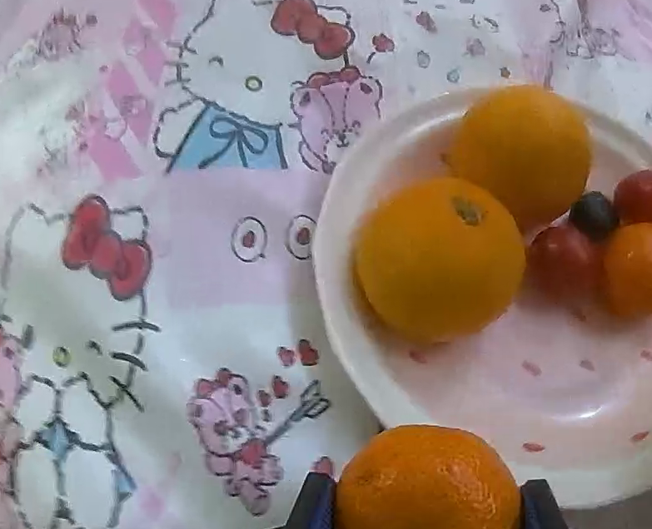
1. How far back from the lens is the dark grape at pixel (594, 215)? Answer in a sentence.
Relative to the camera, the dark grape at pixel (594, 215) sits at a depth of 21 centimetres.
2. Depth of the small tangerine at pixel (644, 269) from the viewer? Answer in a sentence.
The distance between the camera and the small tangerine at pixel (644, 269) comes out to 18 centimetres.
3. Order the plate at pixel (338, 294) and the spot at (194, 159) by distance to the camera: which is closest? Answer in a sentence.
Weighing the plate at pixel (338, 294) against the spot at (194, 159) for camera distance, the nearer is the plate at pixel (338, 294).
